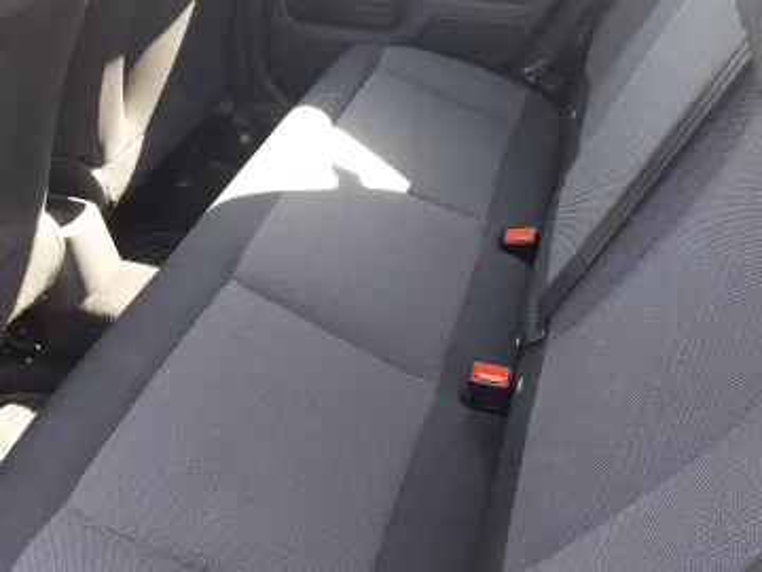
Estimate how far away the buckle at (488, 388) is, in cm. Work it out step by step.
Edges: (494, 363), (483, 411)
Real span ~ 6.6 cm
Apparent span = sqrt((494 - 483)**2 + (411 - 363)**2) = 49 px
Focal length ~ 570 px
Depth = focal length * real span / apparent span = 570 * 6.6 / 49 = 76.8 cm
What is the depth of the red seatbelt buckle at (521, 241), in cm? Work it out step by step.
Edges: (499, 243), (538, 243)
Real span ~ 6.7 cm
Apparent span = 538 - 499 = 39 px
Depth = focal length * real span / apparent span = 570 * 6.7 / 39 = 97.9 cm
